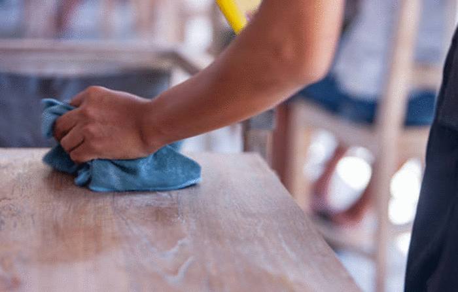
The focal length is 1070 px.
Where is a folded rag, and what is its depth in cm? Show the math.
Location: (120, 170)
Opposite edges: (43, 133), (197, 182)
Span in the image = sqrt((197 - 43)^2 + (182 - 133)^2) = 162 px
Physical span ≈ 18.0 cm
Distance = focal length * physical span / span in the image = 1070 * 18.0 / 162 = 118.9 cm
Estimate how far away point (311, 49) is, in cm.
96.0
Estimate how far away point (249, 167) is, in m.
1.305
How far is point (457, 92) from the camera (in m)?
1.106
